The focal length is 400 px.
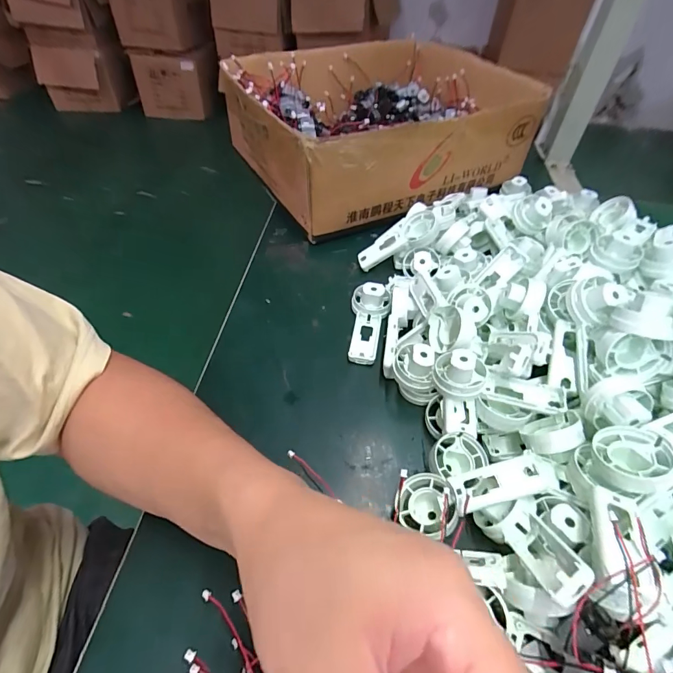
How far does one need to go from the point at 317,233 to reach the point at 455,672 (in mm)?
426

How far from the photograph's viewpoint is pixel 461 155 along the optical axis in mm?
500

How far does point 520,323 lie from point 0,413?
0.37 meters

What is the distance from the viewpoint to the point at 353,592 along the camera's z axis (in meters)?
0.13

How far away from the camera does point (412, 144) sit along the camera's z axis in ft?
1.48

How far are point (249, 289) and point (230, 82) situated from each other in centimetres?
30.8

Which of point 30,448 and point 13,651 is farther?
point 13,651

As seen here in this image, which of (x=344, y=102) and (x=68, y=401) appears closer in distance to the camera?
(x=68, y=401)

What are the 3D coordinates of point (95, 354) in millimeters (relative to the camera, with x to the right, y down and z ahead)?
(-169, 13, 281)

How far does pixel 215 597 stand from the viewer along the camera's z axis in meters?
0.23

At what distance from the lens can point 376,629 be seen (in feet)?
0.41

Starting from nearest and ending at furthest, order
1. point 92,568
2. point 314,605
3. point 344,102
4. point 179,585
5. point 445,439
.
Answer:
1. point 314,605
2. point 179,585
3. point 445,439
4. point 92,568
5. point 344,102

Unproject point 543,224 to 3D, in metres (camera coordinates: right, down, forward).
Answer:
(0.218, -0.118, 0.422)

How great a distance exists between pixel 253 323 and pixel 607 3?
0.62 m

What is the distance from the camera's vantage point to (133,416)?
0.24 meters

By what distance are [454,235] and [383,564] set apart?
1.164ft

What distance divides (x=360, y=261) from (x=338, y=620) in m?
0.37

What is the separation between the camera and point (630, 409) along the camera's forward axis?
0.843ft

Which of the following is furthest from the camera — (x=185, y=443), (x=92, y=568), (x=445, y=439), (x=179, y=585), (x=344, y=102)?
(x=344, y=102)

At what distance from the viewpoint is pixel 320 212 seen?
1.498 feet

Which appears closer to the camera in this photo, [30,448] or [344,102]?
[30,448]

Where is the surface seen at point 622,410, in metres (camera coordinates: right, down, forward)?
(0.184, 0.048, 0.258)

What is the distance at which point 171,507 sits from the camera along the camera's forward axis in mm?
219
